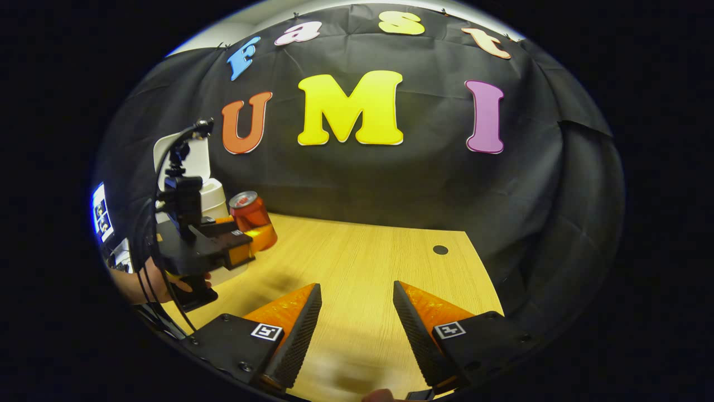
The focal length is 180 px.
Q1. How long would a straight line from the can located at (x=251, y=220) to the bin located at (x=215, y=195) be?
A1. Somewhere around 16.3 centimetres.

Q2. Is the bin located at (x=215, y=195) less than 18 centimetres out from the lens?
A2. no

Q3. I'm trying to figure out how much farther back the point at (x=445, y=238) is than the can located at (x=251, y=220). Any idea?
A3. by 36.0 centimetres

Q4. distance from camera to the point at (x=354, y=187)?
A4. Depth: 61.8 centimetres.

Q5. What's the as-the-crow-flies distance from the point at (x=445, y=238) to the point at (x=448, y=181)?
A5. The distance is about 24.9 centimetres.

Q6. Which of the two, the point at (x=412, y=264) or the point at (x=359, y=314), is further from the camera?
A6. It's the point at (x=412, y=264).

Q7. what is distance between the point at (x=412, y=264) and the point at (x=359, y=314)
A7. Just about 23.9 centimetres.

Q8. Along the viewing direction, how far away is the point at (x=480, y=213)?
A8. Somewhere near 57.3 centimetres.

